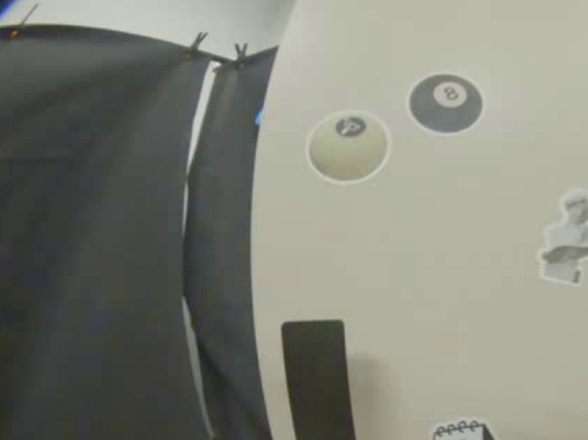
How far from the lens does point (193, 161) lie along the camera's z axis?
125.1cm

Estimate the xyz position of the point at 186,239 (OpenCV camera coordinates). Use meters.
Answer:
(-0.290, 0.039, 1.202)

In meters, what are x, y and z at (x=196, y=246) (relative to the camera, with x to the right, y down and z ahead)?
(-0.257, 0.060, 1.180)

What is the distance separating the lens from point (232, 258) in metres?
1.110

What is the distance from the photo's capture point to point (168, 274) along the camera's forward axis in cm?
110.8

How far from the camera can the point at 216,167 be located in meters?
1.204

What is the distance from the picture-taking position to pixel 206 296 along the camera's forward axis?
3.727 feet

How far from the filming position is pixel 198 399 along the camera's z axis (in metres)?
1.064

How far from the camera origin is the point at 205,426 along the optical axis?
3.428ft

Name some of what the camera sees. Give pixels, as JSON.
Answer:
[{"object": "dark vertical handle strip", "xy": [324, 426]}]

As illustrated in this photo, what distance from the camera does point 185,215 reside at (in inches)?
48.09
